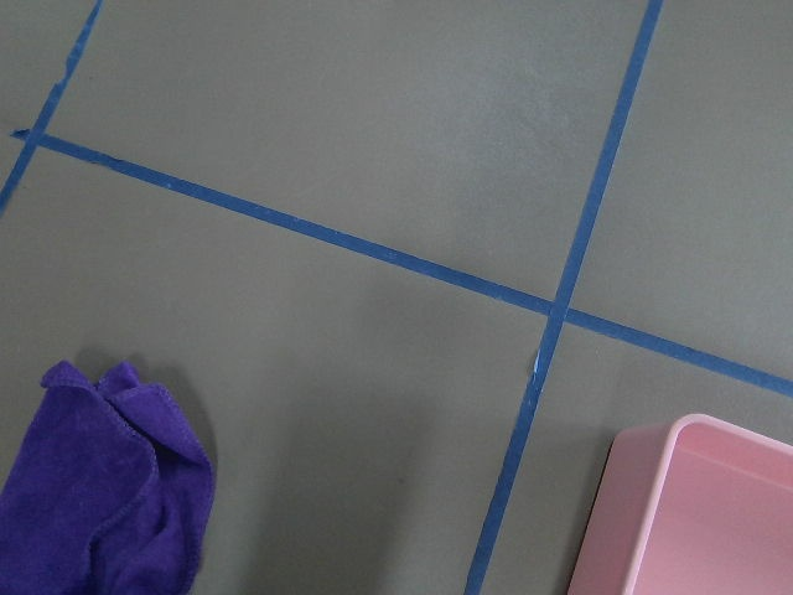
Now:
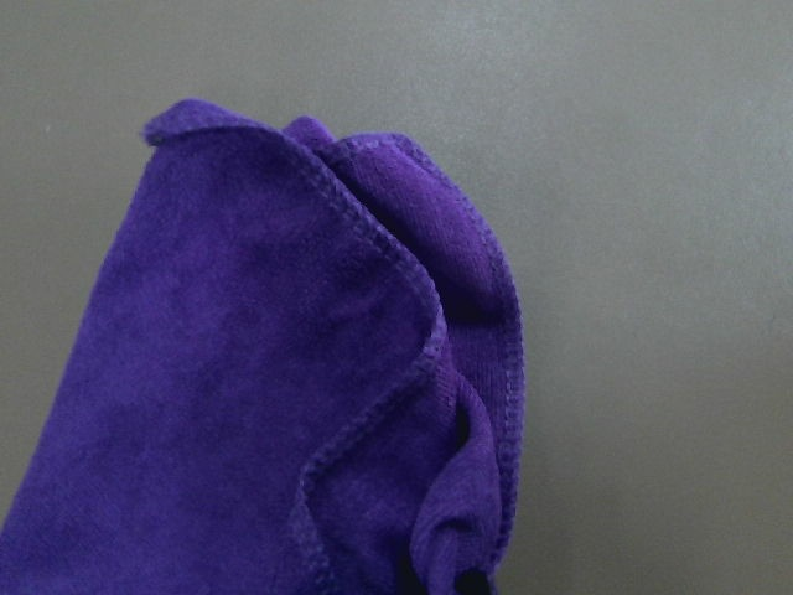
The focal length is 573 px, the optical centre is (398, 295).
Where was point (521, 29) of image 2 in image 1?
[254, 308]
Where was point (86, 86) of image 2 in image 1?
[38, 328]
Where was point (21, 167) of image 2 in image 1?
[6, 368]
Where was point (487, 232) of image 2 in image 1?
[188, 434]
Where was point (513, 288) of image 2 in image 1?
[206, 457]
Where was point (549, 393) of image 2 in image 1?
[226, 507]
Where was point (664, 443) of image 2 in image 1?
[277, 539]
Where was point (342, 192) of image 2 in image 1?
[116, 417]
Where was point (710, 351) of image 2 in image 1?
[312, 495]
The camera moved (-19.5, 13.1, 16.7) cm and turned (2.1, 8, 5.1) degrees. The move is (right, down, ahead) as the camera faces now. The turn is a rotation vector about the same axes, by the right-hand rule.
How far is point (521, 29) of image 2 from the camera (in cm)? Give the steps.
Match in image 1: (254, 308)
Lens distortion: small
Corrected for the turn = (254, 308) rotated by (-2.1, -8, -5.1) degrees = (168, 347)
Parallax in x = 168 - 521 = -353 px
Pixels from centre = 168 - 398 = -230 px
Depth = (focal length * move right - pixels from centre * move ahead) / parallax = (573 * (-19.5) - (-230) * 16.7) / (-353) = (-11173.5 - (-3841)) / (-353) = -7332.5 / (-353) = 20.8 cm
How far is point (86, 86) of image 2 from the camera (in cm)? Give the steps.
Match in image 1: (38, 328)
Lens distortion: small
Corrected for the turn = (38, 328) rotated by (-2.1, -8, -5.1) degrees = (-81, 393)
Parallax in y = 393 - 86 = 307 px
Pixels from centre = 393 - 295 = 98 px
Depth = (focal length * move down - pixels from centre * move ahead) / parallax = (573 * 13.1 - 98 * 16.7) / 307 = (7506.3 - 1636.6) / 307 = 5869.7 / 307 = 19.1 cm
